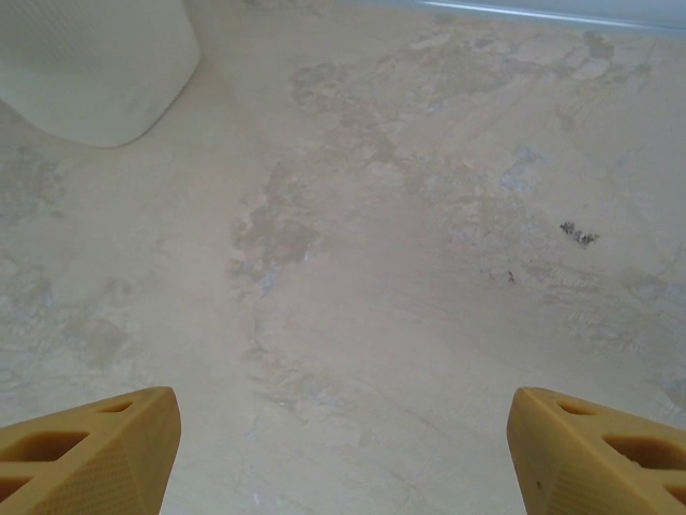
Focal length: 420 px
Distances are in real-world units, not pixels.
pixel [259, 402] → pixel [32, 31] length:
37.7 cm
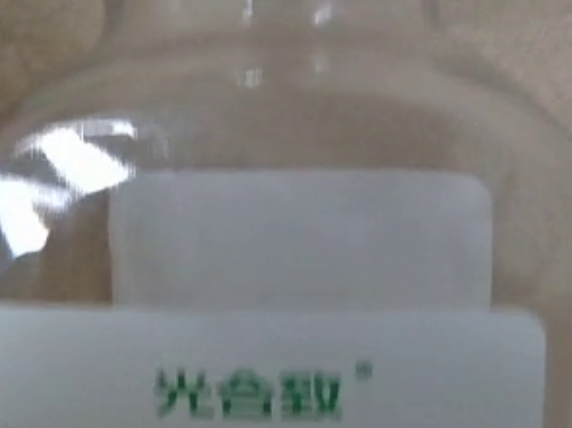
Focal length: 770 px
pixel [31, 20] → pixel [274, 279] length:
6.4 cm
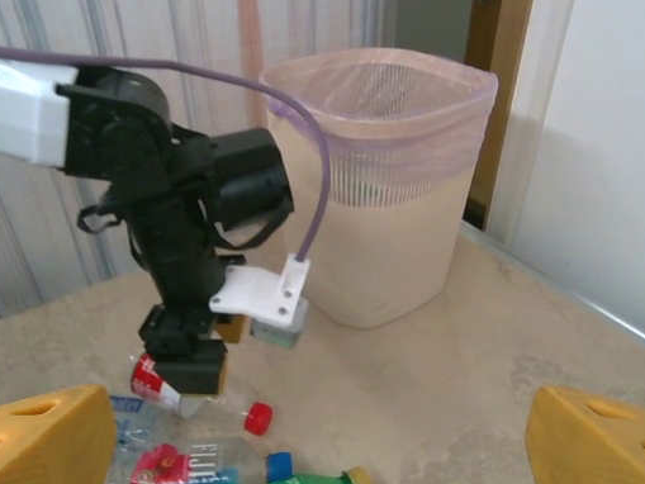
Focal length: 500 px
pixel [640, 156] → pixel [240, 308] length:
58.3 cm
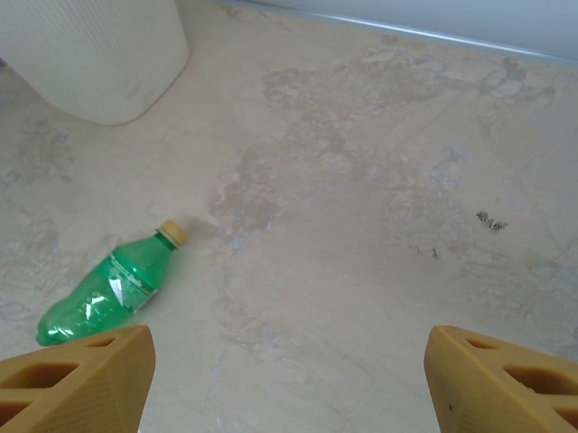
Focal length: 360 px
pixel [297, 328] → pixel [544, 340] length:
22.8 cm
